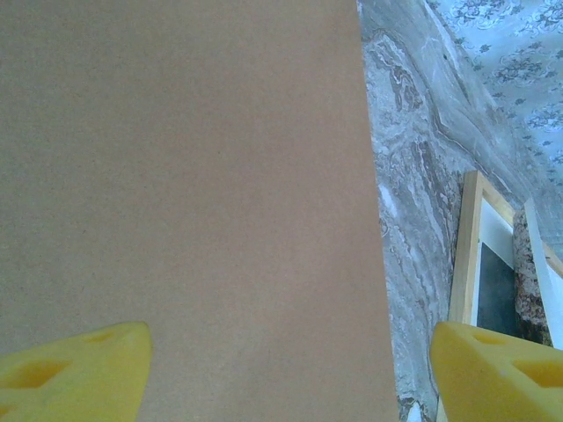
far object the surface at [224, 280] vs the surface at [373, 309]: The surface at [373, 309].
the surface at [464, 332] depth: 8.0 cm.
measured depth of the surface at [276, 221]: 21.8 cm.
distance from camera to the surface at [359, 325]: 25.4 cm.
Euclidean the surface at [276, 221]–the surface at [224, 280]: 5.0 cm.
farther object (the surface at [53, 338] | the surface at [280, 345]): The surface at [280, 345].
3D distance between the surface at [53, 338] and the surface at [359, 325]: 19.0 cm.
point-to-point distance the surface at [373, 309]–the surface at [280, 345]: 9.2 cm.
